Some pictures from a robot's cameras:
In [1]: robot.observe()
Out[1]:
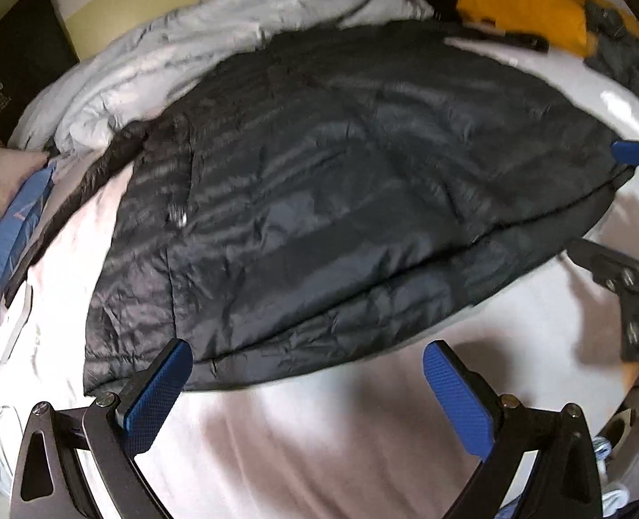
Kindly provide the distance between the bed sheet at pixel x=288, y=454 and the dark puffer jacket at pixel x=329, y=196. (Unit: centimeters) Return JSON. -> {"answer_cm": 14.1}
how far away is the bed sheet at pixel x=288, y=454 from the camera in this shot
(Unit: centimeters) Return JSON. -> {"answer_cm": 10.4}
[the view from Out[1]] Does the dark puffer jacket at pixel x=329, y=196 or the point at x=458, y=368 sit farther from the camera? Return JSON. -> {"answer": "dark puffer jacket at pixel x=329, y=196"}
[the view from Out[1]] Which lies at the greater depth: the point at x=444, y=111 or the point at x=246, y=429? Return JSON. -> {"answer": "point at x=444, y=111"}
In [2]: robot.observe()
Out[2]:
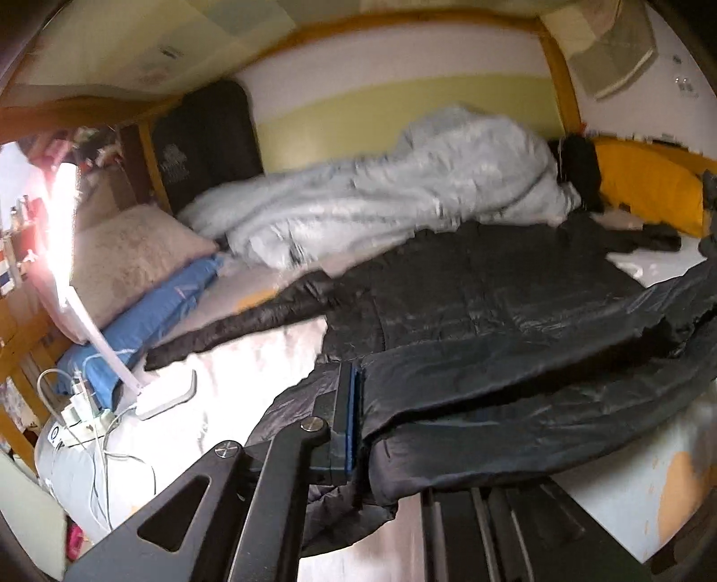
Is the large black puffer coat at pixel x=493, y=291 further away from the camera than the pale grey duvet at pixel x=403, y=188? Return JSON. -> {"answer": false}
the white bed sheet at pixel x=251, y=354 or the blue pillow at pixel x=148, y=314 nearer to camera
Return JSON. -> {"answer": "white bed sheet"}
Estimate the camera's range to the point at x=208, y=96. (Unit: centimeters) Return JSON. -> {"answer_cm": 81.8}
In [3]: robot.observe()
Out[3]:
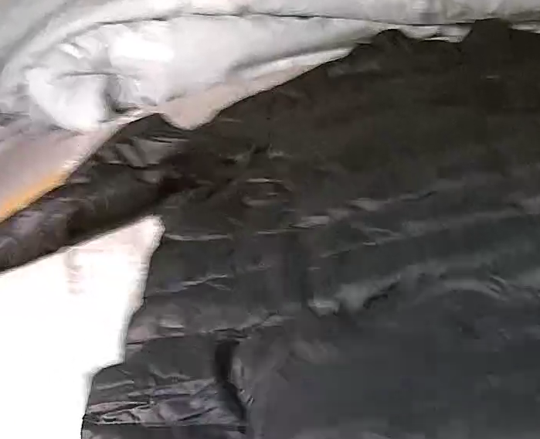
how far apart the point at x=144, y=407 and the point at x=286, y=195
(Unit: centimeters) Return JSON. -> {"answer_cm": 17.1}
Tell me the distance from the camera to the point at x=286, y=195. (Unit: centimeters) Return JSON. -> {"answer_cm": 31.3}
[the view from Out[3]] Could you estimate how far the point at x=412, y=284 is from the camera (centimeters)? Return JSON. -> {"answer_cm": 21.1}
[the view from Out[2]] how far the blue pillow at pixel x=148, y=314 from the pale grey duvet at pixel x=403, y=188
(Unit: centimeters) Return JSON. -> {"answer_cm": 82.8}
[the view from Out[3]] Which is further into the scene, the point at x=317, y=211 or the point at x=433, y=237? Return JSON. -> {"answer": "point at x=317, y=211"}
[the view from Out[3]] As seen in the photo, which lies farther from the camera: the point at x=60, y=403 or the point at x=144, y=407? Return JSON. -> {"answer": "point at x=60, y=403"}
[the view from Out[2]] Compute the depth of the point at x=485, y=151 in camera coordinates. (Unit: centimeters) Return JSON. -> {"answer_cm": 67.1}
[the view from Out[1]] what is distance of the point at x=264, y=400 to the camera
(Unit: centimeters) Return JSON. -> {"answer_cm": 12.2}
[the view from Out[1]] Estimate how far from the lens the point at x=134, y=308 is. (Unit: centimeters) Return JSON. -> {"answer_cm": 15.5}
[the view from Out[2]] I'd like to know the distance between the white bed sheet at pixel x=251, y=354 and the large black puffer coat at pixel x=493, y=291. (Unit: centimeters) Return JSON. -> {"answer_cm": 41.7}
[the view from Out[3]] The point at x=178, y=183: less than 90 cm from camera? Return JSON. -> {"answer": true}
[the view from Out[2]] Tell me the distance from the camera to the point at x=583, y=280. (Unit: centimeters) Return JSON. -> {"answer_cm": 34.4}
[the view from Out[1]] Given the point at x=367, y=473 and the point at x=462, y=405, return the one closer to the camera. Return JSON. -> {"answer": "point at x=462, y=405"}
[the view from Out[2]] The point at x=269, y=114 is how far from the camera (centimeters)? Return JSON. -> {"answer_cm": 94.9}
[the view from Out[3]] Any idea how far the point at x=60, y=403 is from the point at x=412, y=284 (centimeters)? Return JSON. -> {"answer_cm": 18.7}
